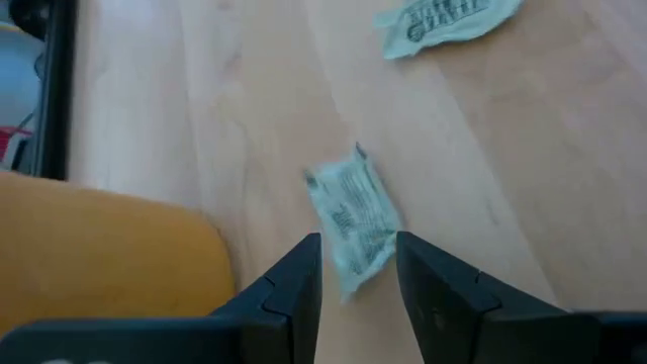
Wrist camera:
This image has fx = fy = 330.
[request] Camera-to-point (194, 245) range in centimetres?
[reply] ~15.1 centimetres
[request] How far does point (522, 102) lie from the point of view of this shot in centimetres?
[reply] ~11.6 centimetres
[request] I'd like the distance from the camera to point (412, 57). [centimetres]
[reply] ~14.2 centimetres
[request] Need the farther of point (608, 181) and point (214, 88) from the camera.
[reply] point (214, 88)
[request] Depth of point (104, 241) from the viewer in centimetres?
[reply] ~11.5 centimetres
[request] From where this photo was taken, how far away is point (268, 284) in centimetres?
[reply] ~7.0 centimetres
